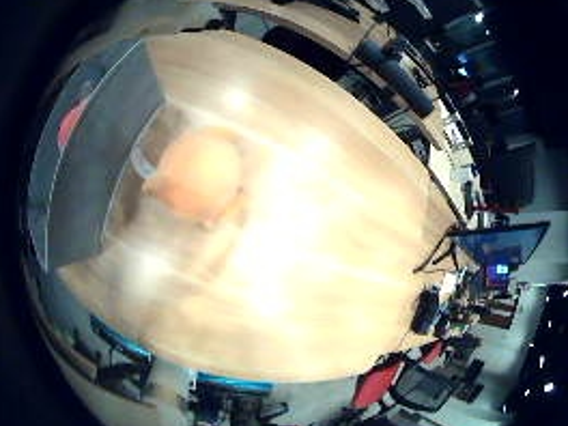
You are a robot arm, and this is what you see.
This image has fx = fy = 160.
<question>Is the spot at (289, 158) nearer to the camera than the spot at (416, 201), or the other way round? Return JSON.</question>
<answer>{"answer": "spot at (289, 158)"}</answer>
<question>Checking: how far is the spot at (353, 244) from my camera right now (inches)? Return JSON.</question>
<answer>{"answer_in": 13.1}</answer>
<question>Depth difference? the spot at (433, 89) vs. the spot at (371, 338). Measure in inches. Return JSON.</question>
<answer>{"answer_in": 2.1}</answer>
